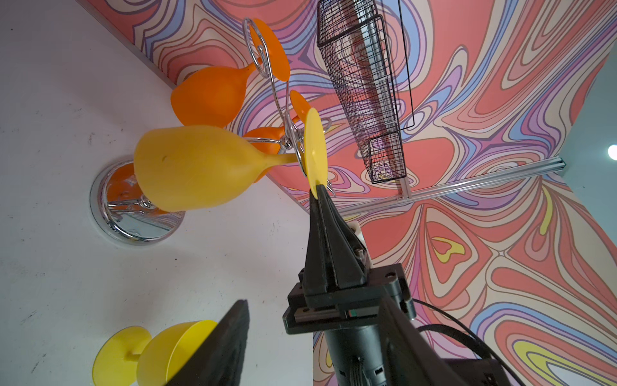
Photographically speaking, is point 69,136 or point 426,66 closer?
point 69,136

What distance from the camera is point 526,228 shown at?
718 mm

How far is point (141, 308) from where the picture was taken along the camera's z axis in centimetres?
36.0

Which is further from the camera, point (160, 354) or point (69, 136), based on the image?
point (69, 136)

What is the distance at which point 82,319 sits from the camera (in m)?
0.297

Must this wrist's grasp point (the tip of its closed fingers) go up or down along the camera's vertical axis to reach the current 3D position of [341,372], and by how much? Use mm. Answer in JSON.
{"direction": "down", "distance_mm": 82}

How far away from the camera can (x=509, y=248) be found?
2.342 ft

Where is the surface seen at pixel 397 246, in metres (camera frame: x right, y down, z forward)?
(0.357, 0.216, 0.885)

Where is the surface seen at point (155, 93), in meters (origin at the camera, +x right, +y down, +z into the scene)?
(-0.341, -0.198, 0.474)

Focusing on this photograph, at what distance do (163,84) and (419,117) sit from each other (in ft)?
2.245

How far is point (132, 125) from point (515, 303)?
107.9 cm

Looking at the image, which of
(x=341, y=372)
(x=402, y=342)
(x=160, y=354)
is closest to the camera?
(x=402, y=342)

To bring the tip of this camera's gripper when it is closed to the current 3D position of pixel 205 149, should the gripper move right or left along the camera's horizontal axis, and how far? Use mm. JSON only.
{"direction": "left", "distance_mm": 92}

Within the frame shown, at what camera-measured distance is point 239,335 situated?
0.086 metres

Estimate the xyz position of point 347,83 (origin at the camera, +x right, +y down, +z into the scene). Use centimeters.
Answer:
(9.6, -25.9, 56.1)

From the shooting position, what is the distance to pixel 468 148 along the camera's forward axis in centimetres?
74.0

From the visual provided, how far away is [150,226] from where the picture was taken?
385 millimetres

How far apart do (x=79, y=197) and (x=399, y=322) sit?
454mm

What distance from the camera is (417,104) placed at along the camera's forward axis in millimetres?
612

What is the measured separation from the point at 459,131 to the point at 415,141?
0.130m

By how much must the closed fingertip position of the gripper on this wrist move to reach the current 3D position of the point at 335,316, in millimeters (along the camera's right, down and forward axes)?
(20, 38, 68)

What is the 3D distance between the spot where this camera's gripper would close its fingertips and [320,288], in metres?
0.069

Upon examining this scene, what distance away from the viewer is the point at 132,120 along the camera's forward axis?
41.7 cm

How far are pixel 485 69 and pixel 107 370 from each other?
92.2cm

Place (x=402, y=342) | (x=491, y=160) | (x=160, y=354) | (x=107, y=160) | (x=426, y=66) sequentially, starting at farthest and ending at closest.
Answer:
(x=491, y=160) > (x=426, y=66) > (x=107, y=160) > (x=160, y=354) > (x=402, y=342)

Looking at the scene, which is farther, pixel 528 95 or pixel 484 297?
pixel 484 297

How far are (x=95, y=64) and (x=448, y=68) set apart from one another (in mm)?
747
